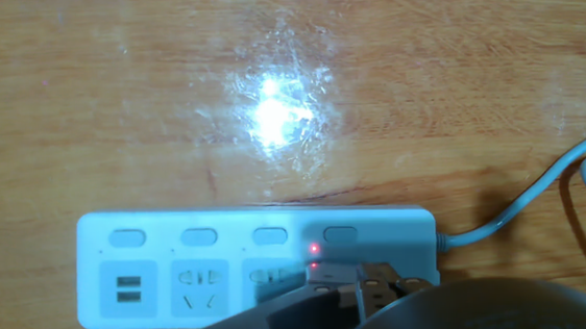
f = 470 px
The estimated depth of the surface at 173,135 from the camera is 31.3 cm.
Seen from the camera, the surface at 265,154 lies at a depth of 31.4 cm.
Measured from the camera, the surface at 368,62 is 31.5 cm away.
